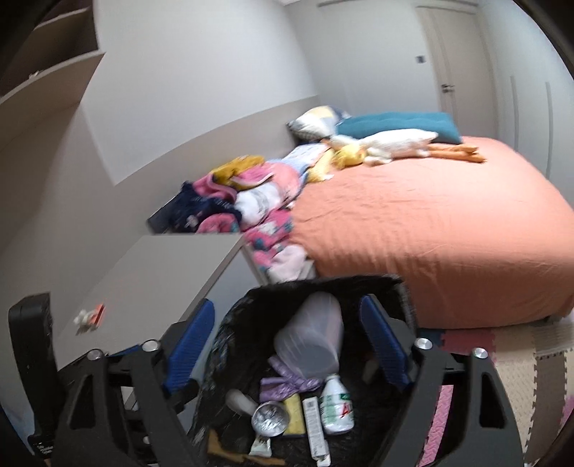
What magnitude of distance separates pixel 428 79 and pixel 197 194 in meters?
2.800

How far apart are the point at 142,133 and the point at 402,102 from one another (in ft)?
8.771

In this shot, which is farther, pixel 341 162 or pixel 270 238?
pixel 341 162

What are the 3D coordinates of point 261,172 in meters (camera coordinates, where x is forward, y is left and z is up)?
(0.938, 0.116, 0.307)

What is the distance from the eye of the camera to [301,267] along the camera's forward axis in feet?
2.567

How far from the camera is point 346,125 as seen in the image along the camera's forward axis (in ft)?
5.314

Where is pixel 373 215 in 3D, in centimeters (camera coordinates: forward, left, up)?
(86.0, -35.6, 11.1)

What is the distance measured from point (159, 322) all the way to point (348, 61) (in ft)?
9.754

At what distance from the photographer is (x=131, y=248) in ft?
2.083

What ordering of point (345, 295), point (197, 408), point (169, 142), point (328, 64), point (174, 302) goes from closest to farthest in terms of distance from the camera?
point (197, 408)
point (174, 302)
point (345, 295)
point (169, 142)
point (328, 64)

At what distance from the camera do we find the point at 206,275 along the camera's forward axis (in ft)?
1.256

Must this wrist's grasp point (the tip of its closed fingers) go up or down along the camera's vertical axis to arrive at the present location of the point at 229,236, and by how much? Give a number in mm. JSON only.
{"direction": "up", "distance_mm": 49}

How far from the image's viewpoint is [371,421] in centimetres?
31.0

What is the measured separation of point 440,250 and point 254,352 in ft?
2.146

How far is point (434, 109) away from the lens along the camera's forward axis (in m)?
1.846

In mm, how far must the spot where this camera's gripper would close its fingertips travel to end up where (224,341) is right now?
321

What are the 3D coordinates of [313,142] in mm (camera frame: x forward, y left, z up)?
(1698, -214, 834)

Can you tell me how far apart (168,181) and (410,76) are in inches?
108.20

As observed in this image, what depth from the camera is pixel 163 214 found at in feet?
2.484

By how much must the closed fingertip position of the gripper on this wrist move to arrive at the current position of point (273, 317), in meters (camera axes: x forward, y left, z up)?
(0.334, 0.031, -0.127)

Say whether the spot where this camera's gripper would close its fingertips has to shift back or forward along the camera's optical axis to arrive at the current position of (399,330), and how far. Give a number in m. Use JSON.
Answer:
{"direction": "back", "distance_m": 0.049}

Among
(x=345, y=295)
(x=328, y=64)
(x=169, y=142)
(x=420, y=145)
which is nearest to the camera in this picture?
(x=345, y=295)

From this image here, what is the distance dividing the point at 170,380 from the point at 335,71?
9.810 feet

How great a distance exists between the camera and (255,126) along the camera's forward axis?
127.8 centimetres

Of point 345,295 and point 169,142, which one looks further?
point 169,142

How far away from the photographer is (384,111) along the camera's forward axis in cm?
215.3

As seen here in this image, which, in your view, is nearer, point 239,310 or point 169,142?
point 239,310
